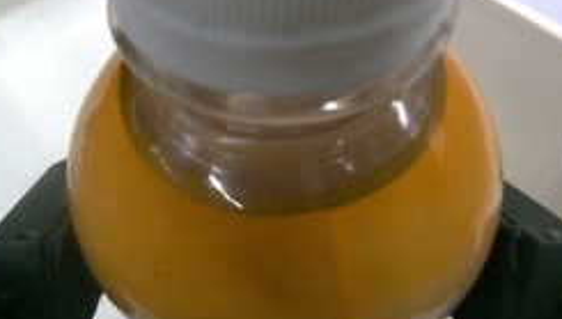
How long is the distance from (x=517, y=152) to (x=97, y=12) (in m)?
0.23

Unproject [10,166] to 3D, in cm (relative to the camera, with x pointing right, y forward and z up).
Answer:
(-12.6, 22.2, -0.3)

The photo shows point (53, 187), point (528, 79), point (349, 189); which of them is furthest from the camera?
point (528, 79)

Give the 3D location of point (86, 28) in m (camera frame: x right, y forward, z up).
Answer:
(-0.111, 0.275, 0.074)

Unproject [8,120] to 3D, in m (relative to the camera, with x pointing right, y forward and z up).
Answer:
(-0.136, 0.237, 0.019)

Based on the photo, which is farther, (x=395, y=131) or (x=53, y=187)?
(x=53, y=187)

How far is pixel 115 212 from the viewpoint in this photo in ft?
0.20

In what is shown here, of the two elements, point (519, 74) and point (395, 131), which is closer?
point (395, 131)

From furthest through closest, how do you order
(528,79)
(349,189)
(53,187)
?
(528,79)
(53,187)
(349,189)

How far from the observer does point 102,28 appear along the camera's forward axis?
27.5 cm

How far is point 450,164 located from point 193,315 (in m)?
0.04

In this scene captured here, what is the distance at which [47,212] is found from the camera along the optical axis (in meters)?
0.07

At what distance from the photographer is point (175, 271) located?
60mm

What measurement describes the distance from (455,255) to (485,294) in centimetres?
2.5

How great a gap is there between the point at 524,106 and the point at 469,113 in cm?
10.8

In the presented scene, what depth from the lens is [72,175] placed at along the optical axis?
0.07m

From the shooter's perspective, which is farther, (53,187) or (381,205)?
(53,187)

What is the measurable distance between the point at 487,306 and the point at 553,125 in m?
0.10

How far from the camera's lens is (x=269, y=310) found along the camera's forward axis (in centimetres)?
5.9

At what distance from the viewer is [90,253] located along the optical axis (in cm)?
6.8

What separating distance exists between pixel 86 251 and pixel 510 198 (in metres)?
0.07

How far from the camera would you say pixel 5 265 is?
2.60 inches

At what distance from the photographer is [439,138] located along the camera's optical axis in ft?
0.21
